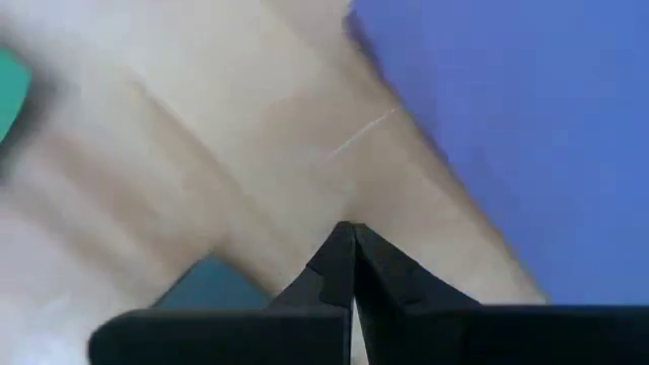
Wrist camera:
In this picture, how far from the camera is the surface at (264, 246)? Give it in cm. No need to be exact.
About 11 centimetres.
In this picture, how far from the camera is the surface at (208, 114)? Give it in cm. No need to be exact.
About 10 centimetres.
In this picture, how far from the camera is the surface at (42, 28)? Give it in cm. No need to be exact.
About 10 centimetres.
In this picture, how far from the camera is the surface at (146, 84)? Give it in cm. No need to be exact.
About 10 centimetres.
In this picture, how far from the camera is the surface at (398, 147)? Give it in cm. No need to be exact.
About 11 centimetres.
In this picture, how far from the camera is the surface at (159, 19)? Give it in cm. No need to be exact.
About 10 centimetres.
